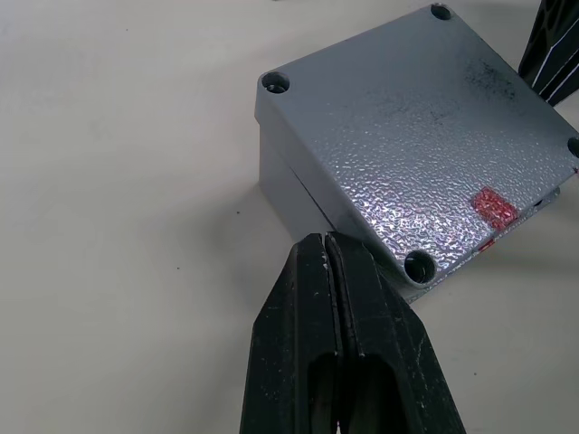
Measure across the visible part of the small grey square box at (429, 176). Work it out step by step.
True size ≈ 7.3 cm
Opposite edges: (335, 45), (481, 249)
Size in pixels = sqrt((481 - 335)^2 + (249 - 45)^2) = 251 px
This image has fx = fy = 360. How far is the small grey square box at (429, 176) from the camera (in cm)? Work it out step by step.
Distance from the camera = focal length * true size / size in pixels = 360 * 7.3 / 251 = 10.5 cm
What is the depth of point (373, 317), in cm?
6.2
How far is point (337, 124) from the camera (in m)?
0.098
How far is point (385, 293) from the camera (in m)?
0.071
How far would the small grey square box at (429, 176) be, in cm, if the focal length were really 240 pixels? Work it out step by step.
Distance from the camera = focal length * true size / size in pixels = 240 * 7.3 / 251 = 7.0 cm
